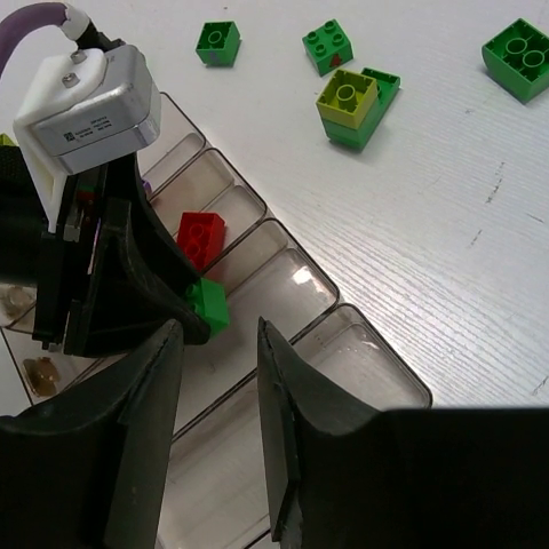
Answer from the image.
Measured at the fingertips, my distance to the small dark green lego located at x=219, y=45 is 14.1 inches.
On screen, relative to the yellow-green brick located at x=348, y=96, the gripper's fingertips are lower.
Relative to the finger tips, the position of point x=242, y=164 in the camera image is higher.
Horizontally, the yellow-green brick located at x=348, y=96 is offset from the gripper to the right.
